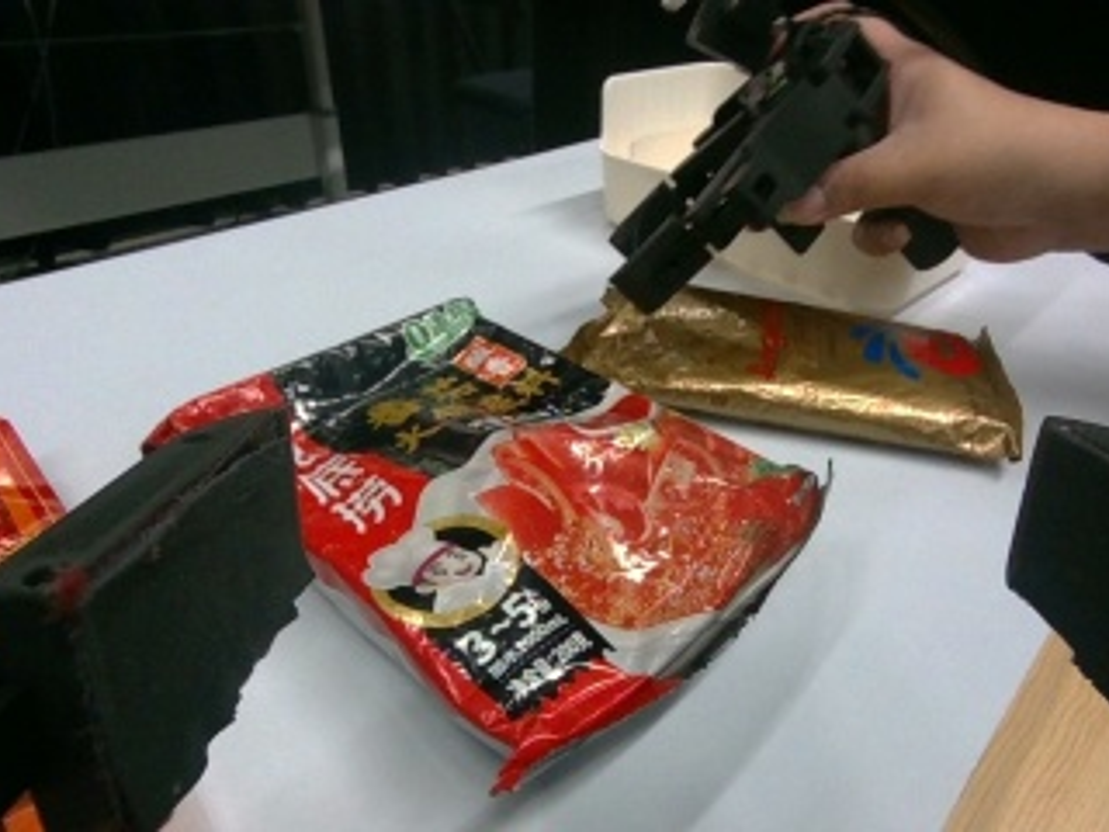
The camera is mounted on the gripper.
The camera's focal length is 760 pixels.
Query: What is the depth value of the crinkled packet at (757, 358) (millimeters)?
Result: The estimated depth of the crinkled packet at (757, 358) from the camera is 327 mm.
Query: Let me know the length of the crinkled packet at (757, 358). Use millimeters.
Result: The overall length of the crinkled packet at (757, 358) works out to 189 mm.
